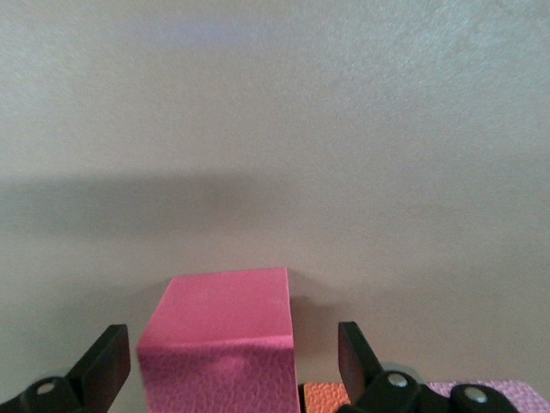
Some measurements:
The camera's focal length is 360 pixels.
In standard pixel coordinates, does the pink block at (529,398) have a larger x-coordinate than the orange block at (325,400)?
Yes
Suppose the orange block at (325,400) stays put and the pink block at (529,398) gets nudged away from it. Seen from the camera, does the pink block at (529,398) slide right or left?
Right
